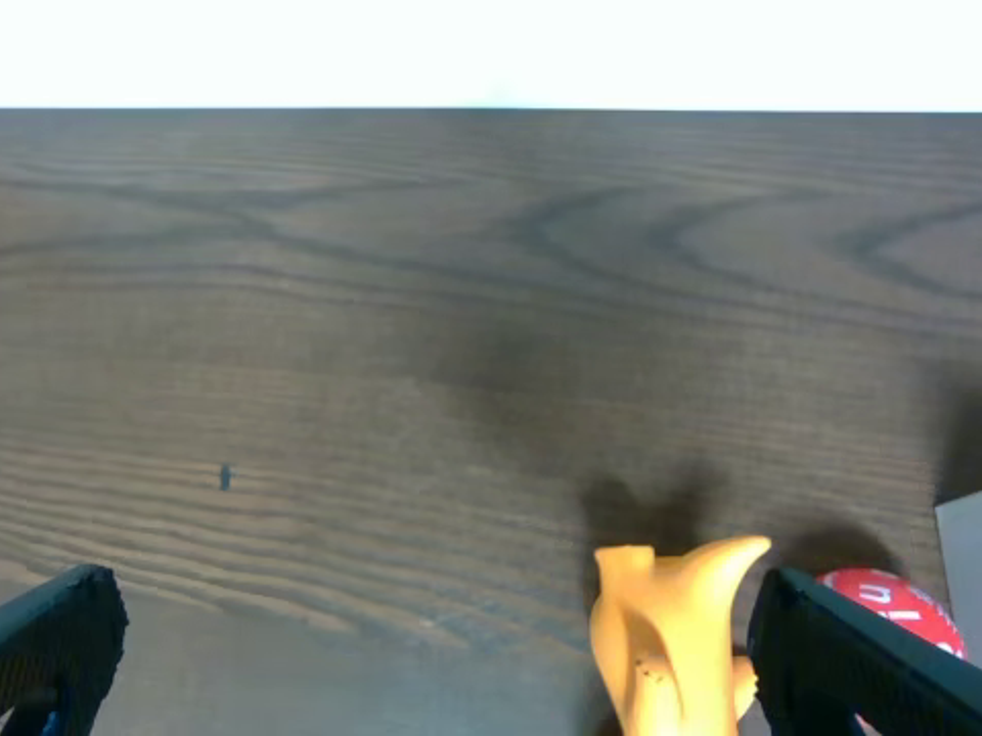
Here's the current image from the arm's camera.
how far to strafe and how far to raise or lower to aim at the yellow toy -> 10.2cm right, 15.6cm down
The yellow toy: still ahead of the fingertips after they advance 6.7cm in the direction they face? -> Yes
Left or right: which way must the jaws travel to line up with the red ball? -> Right
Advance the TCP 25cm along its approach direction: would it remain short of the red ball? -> No
